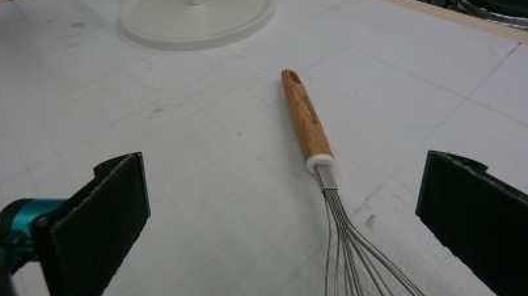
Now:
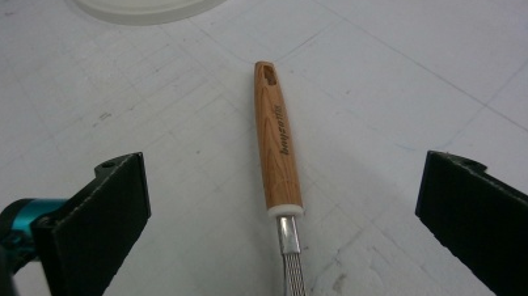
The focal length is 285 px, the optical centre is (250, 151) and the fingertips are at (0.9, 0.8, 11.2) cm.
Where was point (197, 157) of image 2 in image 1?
[239, 137]
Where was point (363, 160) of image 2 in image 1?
[376, 136]
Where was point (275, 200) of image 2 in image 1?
[312, 152]
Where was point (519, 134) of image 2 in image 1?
[496, 115]
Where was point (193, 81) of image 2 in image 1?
[230, 86]
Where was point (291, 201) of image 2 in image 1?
[325, 152]
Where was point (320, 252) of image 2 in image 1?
[350, 200]
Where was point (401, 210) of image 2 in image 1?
[412, 168]
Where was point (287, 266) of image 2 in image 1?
[328, 197]
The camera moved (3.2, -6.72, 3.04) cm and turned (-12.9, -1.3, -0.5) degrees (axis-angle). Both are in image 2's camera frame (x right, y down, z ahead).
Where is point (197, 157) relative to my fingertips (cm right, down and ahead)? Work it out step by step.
Same point in image 1: (239, 137)
Lens distortion: small
Corrected for the turn = (239, 137) rotated by (12.9, 1.3, 0.5) degrees = (246, 71)
Parallax in y = 71 - 157 = -86 px
Pixels from centre = 71 - 151 = -80 px
Depth = (focal length * move down - pixels from centre * move ahead) / parallax = (285 * (-6.72) - (-80) * 3.04) / (-86) = (-1915.2 - (-243.2)) / (-86) = -1672 / (-86) = 19.4 cm
Right of the camera = (x - centre x) * depth / focal length = (197 - 250) * 19.4 / 285 = -3.6 cm
Down from the camera = (y - centre y) * depth / focal length = (157 - 151) * 19.4 / 285 = 0.4 cm
Offset = (right, down, depth) - fingertips = (-3.6, 0.4, 19.4) - (0.9, 0.8, 11.2) = (-4.5, -0.4, 8.2) cm
Between the fingers? no
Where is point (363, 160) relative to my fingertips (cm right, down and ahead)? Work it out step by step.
Same point in image 1: (376, 136)
Lens distortion: small
Corrected for the turn = (376, 136) rotated by (12.9, 1.3, 0.5) degrees = (389, 70)
Parallax in y = 70 - 160 = -90 px
Pixels from centre = 70 - 151 = -81 px
Depth = (focal length * move down - pixels from centre * move ahead) / parallax = (285 * (-6.72) - (-81) * 3.04) / (-90) = (-1915.2 - (-246.24)) / (-90) = -1668.96 / (-90) = 18.5 cm
Right of the camera = (x - centre x) * depth / focal length = (363 - 250) * 18.5 / 285 = 7.3 cm
Down from the camera = (y - centre y) * depth / focal length = (160 - 151) * 18.5 / 285 = 0.6 cm
Offset = (right, down, depth) - fingertips = (7.3, 0.6, 18.5) - (0.9, 0.8, 11.2) = (6.4, -0.2, 7.3) cm
Between the fingers? no
